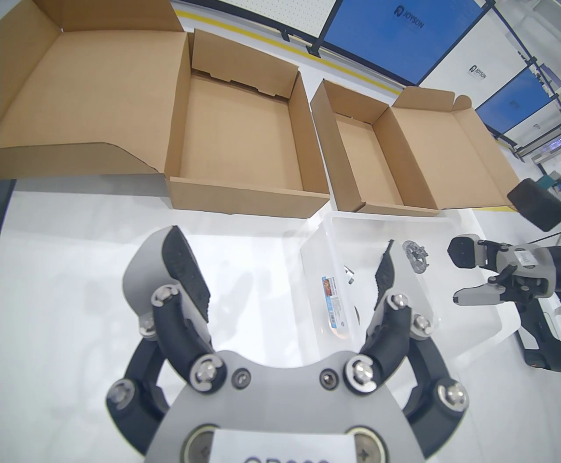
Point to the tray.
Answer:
[438,222]

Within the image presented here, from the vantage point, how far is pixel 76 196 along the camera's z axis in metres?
0.245

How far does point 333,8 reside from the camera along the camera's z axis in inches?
53.98

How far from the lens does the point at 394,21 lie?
1.535 metres

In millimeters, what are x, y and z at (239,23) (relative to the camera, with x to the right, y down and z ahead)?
(-233, -1267, 1192)

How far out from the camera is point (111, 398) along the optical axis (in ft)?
0.207

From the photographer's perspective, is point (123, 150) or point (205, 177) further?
point (205, 177)

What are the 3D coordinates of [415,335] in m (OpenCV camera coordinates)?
(0.053, 0.039, 0.077)

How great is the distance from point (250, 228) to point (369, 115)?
0.457 metres

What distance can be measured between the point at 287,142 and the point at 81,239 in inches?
14.08

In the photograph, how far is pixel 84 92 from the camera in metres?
0.246

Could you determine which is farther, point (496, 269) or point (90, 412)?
point (496, 269)

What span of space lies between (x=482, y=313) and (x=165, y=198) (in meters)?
0.523

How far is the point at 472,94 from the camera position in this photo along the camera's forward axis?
238.5cm

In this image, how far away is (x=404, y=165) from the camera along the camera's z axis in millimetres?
466

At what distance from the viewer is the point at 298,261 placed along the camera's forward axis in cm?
32.2

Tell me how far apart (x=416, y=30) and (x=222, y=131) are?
7.785 feet

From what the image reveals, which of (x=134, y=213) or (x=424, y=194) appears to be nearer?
(x=134, y=213)
